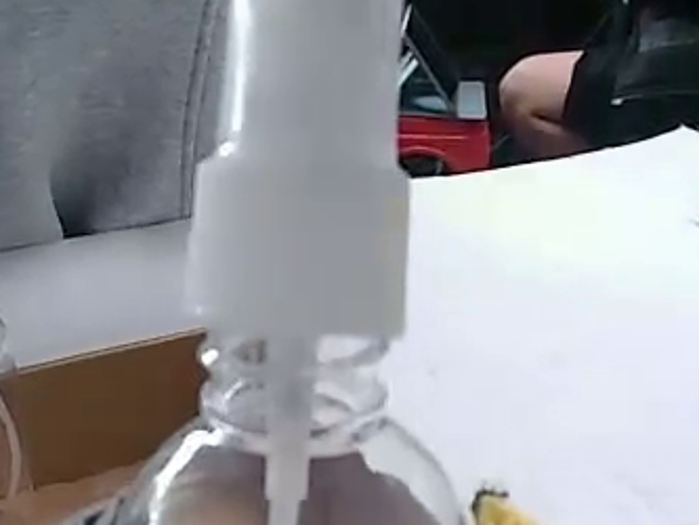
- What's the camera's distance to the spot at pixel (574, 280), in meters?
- 0.486 metres
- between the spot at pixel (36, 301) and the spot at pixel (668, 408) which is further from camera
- the spot at pixel (36, 301)
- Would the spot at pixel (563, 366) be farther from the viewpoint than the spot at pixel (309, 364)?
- yes
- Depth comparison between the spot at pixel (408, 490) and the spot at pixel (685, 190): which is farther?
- the spot at pixel (685, 190)
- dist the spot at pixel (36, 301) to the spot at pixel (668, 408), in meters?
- 0.295 metres
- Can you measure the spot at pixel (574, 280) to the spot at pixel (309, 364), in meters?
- 0.406 metres
